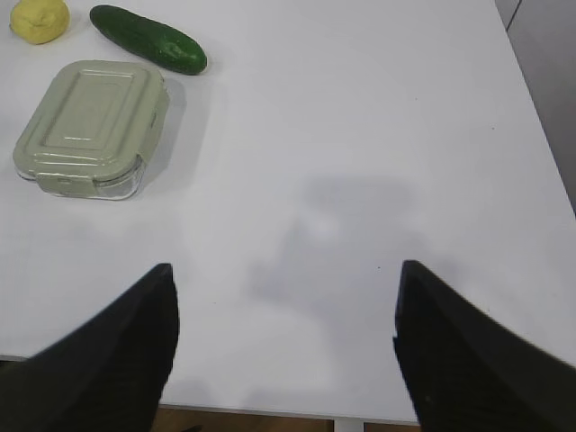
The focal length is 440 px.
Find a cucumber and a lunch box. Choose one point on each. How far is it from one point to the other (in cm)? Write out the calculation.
Cucumber: at (148, 38), depth ~ 49.6 cm
Lunch box: at (88, 126), depth ~ 38.0 cm
Difference in the image plane ~ 11.8 cm
Depth difference = 49.6 - 38.0 = 11.6 cm
Total distance = sqrt(difference in the image plane**2 + depth difference**2) = sqrt(11.8**2 + 11.6**2) = 16.5 cm
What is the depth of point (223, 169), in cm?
43.3
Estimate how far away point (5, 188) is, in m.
0.413
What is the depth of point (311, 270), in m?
0.376
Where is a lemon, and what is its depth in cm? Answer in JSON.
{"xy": [40, 20], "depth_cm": 51.5}
